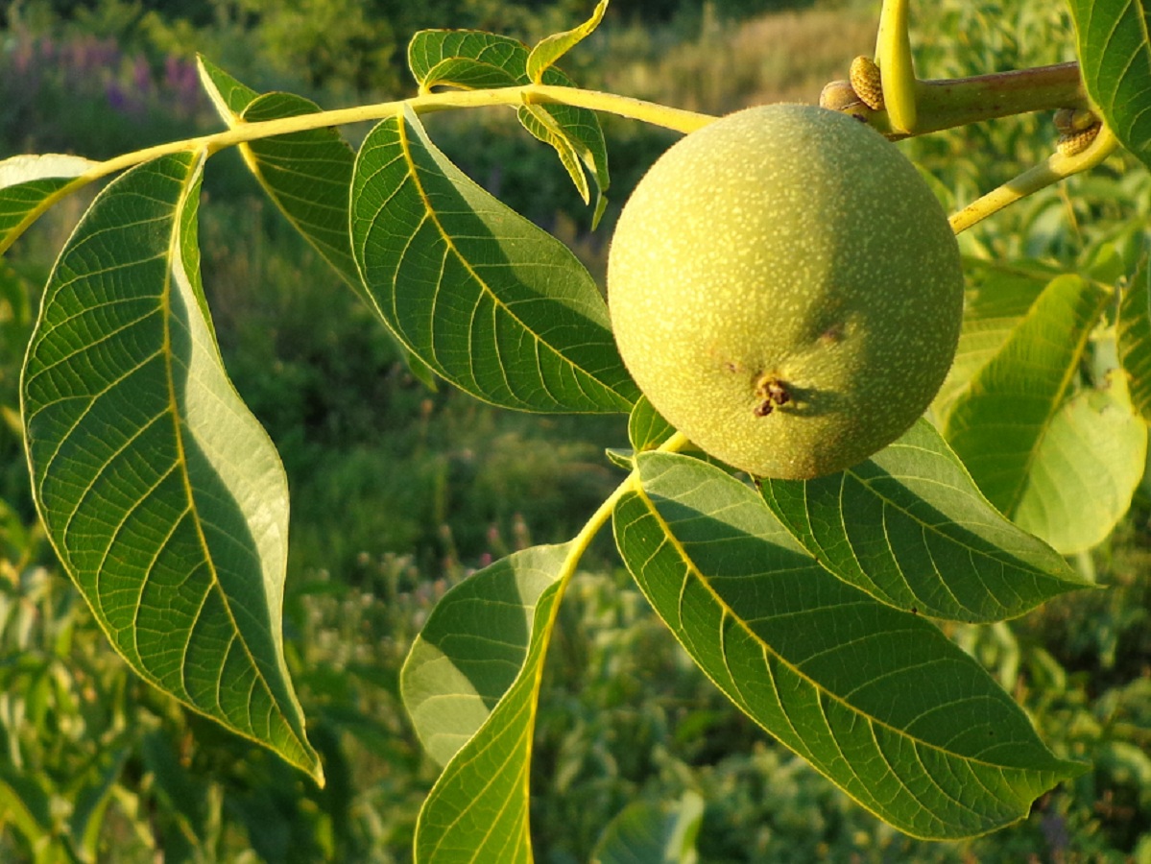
Which sits further from the lens, the leaf petiole at (x=418, y=108) or the green walnut fruit at (x=787, y=291)?
A. the leaf petiole
B. the green walnut fruit
=> A
Kindly provide the distance between the green twig at (x=1036, y=180) and the green leaf at (x=160, y=460).
A. 5.1 inches
B. 1.1 inches
C. 10.9 inches
D. 2.4 inches
=> A
Could you tell me how far apart the green walnut fruit at (x=787, y=291) and the leaf petiole at (x=418, y=108) really are?
A. 1.0 inches
B. 2.2 inches
C. 1.5 inches
D. 3.3 inches
=> D
